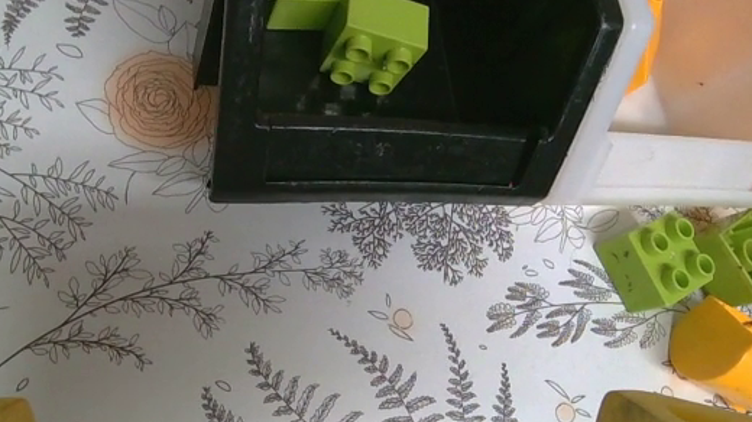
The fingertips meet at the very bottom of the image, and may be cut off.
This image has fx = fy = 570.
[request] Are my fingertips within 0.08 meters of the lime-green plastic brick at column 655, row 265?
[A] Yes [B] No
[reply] [B] No
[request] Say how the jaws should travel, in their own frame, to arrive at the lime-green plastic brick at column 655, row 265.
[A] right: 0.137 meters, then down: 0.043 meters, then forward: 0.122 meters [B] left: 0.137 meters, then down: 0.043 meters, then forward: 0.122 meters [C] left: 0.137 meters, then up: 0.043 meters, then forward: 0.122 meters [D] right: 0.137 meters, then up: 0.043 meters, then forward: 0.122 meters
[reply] [A] right: 0.137 meters, then down: 0.043 meters, then forward: 0.122 meters
